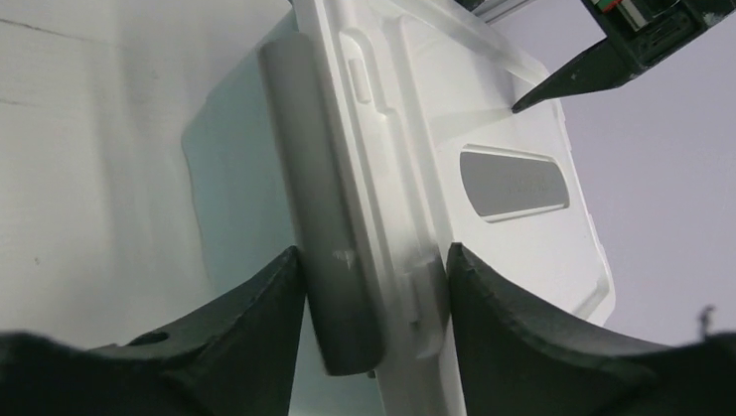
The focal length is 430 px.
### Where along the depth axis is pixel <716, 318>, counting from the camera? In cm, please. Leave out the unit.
57.2

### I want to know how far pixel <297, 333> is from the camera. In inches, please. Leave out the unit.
5.1

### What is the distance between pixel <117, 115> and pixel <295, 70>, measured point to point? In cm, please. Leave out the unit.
15.1

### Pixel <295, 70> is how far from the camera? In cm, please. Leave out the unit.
12.7

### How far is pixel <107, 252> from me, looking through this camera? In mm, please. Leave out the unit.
208

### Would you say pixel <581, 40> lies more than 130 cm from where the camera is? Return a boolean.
false

